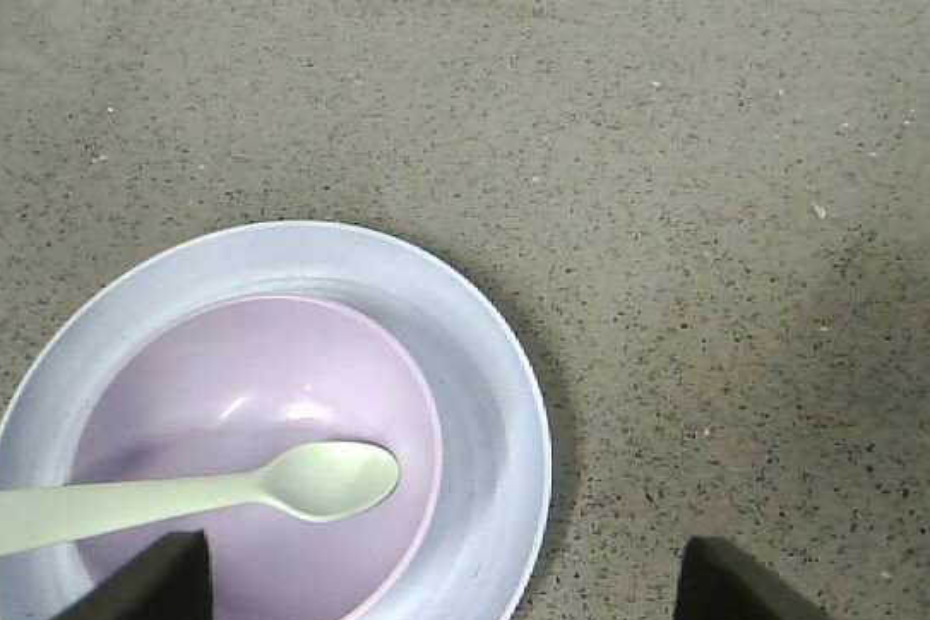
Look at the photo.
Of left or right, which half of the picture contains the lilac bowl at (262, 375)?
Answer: left
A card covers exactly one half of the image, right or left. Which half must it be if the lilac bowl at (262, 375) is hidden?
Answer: left
